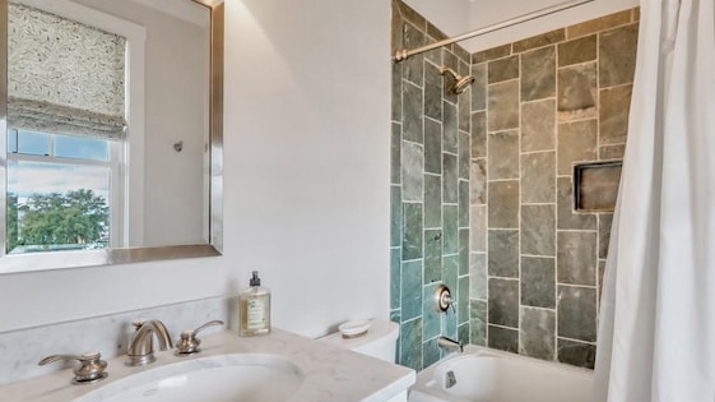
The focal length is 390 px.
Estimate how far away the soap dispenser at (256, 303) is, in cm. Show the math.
Edge pixels: (254, 270), (254, 336)
Actual size ≈ 18.1 cm
Size in pixels = 336 - 270 = 66 px
Distance = focal length · actual size / size in pixels = 390 · 18.1 / 66 = 107.0 cm
